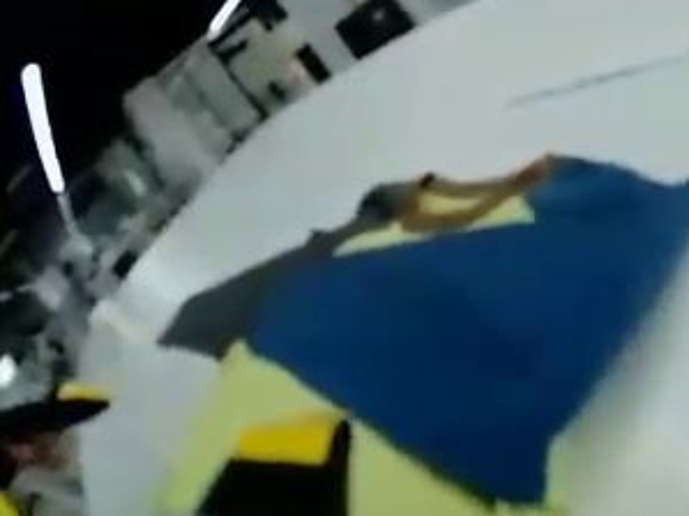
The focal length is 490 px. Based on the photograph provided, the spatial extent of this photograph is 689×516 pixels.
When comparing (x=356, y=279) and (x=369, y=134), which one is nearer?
(x=356, y=279)

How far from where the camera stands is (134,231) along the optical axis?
510.5 centimetres

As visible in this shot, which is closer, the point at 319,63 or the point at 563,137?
the point at 563,137

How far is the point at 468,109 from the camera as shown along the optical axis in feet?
1.471

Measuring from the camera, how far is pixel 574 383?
0.150 m

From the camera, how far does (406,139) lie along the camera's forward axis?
50.8 cm

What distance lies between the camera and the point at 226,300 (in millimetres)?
537

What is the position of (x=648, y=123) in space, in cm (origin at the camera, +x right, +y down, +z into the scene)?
(17.6, -7.9, 23.4)

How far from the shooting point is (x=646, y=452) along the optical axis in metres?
0.124

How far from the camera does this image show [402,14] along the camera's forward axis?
2444 millimetres

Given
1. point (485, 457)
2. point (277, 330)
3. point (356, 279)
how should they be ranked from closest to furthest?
point (485, 457)
point (356, 279)
point (277, 330)

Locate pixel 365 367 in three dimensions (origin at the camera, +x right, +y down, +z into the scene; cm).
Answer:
(0.9, 5.8, 25.7)

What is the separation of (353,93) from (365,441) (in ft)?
2.853

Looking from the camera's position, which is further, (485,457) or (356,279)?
(356,279)

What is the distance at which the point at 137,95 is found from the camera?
5.140 m

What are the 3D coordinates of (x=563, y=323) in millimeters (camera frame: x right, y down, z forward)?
(83, 27, 173)

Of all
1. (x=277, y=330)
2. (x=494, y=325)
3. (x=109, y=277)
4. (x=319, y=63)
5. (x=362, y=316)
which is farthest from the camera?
(x=109, y=277)

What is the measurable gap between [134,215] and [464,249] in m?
5.580

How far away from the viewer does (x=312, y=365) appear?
0.301 metres

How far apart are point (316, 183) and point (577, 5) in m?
0.403

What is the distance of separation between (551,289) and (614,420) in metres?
0.067

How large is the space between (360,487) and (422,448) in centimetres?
4.0

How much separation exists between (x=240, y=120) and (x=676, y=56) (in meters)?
5.848
